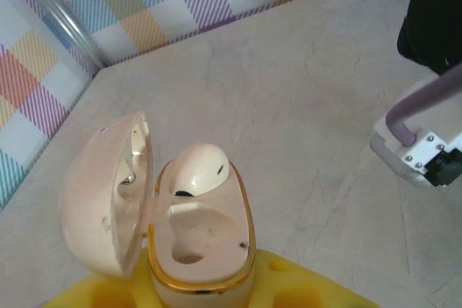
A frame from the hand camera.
* **the barely seated earbud at (202, 168) grip opening:** 0.6 inches
* **camera range to the cream case at (195, 222):** 3.1 inches
* **the barely seated earbud at (202, 168) depth:** 3.4 inches
